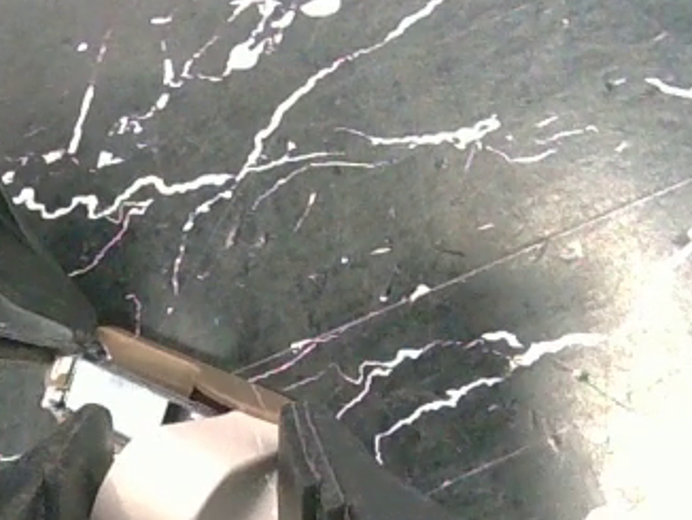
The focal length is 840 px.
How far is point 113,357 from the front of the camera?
19.1 cm

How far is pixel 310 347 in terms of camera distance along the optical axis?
0.191 m

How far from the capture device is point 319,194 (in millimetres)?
193

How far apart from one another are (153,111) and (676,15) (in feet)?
0.379

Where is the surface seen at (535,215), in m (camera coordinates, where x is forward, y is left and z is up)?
(0.184, -0.039, 0.009)

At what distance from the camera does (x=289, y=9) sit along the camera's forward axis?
198 mm

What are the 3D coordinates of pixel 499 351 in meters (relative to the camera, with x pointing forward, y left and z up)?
(0.183, -0.032, -0.020)

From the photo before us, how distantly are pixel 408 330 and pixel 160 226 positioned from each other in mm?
65

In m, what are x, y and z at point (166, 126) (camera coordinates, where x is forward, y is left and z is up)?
(0.202, 0.044, 0.032)

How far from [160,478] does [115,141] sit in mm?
106

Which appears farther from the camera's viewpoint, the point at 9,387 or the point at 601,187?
the point at 9,387

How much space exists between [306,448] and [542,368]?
80 mm

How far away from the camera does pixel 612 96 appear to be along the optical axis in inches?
7.18

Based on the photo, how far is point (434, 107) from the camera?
189 mm

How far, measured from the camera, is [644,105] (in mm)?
181

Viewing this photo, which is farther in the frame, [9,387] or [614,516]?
[9,387]

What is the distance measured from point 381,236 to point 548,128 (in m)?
0.042

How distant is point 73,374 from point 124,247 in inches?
1.33

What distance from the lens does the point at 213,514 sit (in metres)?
0.127

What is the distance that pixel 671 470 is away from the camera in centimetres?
17.5
